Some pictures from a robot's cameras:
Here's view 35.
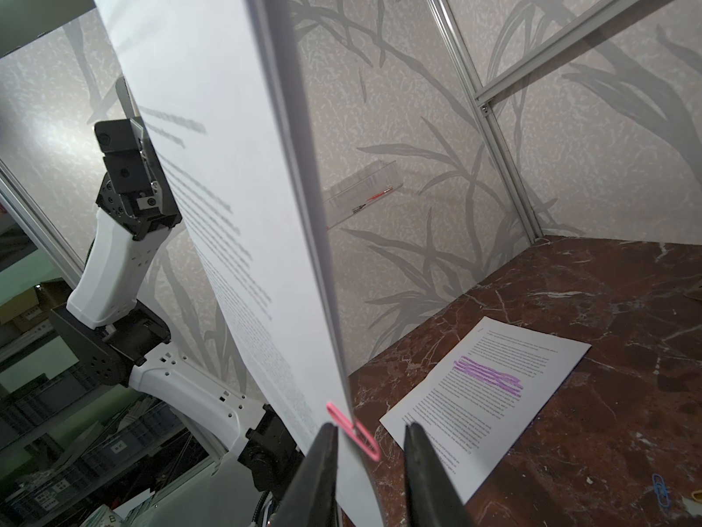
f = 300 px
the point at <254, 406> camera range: 48.3 cm
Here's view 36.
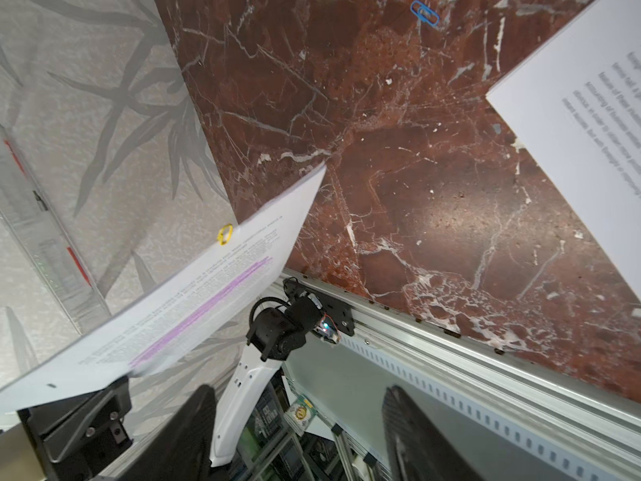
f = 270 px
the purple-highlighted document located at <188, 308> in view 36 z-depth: 16.9 cm
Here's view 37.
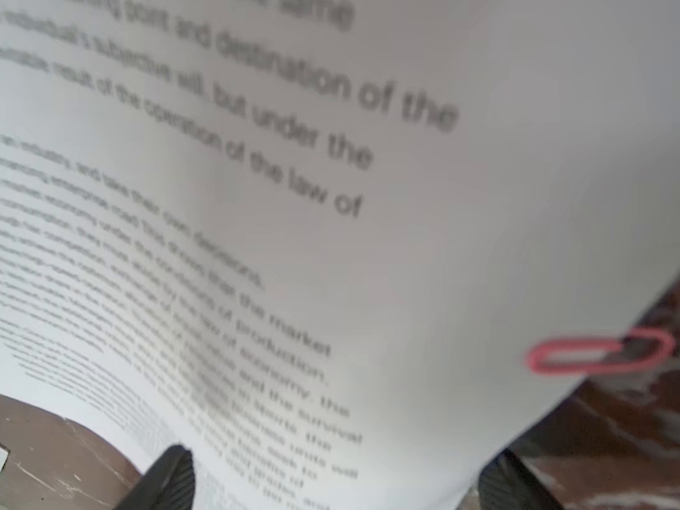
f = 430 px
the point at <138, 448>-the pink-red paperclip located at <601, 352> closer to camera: the pink-red paperclip located at <601, 352>
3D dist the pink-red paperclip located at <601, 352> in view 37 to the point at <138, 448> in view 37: 17.5 cm
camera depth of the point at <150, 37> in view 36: 57.0 cm
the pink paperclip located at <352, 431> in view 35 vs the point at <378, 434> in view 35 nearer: the pink paperclip located at <352, 431> in view 35
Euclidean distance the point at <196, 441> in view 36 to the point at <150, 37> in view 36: 76.5 cm
